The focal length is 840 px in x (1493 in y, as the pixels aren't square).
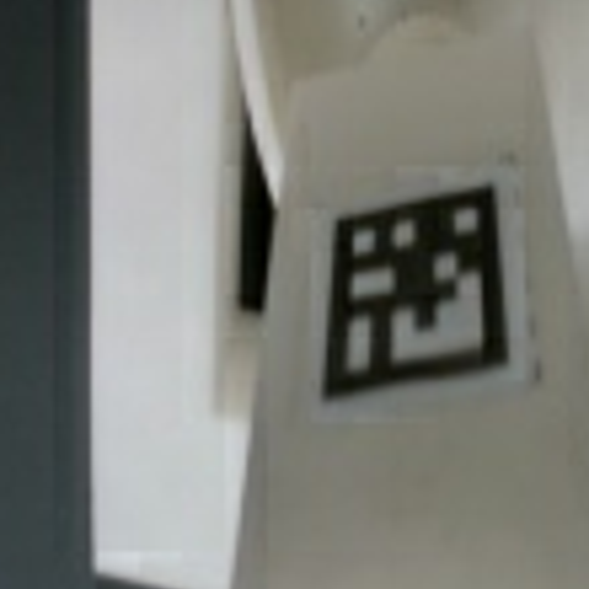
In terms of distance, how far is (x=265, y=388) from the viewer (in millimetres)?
92

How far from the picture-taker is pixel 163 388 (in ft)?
0.473

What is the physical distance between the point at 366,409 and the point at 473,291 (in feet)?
0.049

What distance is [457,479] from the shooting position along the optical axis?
7.8 cm

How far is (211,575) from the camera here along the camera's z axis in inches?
5.95

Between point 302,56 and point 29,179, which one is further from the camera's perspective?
point 29,179

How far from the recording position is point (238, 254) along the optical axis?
6.34 inches

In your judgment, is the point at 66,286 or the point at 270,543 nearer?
the point at 270,543

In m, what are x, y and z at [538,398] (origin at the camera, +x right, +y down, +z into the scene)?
(0.024, 0.006, 0.081)

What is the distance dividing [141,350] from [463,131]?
0.062m

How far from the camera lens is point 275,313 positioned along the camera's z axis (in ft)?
0.321

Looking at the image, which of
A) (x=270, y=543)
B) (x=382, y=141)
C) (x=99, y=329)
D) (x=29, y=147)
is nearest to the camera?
(x=270, y=543)

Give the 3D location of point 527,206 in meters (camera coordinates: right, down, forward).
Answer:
(0.027, -0.006, 0.097)

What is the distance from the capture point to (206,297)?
0.141 meters

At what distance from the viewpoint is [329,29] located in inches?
5.87

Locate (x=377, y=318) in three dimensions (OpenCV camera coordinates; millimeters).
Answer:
(9, 2, 93)

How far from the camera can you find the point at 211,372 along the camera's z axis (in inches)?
5.65

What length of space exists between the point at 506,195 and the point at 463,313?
0.014 meters

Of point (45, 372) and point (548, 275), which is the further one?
point (45, 372)

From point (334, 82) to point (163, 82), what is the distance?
0.096 feet

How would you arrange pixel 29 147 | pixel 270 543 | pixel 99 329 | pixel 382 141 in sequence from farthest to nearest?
pixel 29 147 > pixel 99 329 > pixel 382 141 > pixel 270 543

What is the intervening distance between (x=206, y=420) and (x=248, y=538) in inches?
2.56

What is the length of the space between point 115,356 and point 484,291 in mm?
74
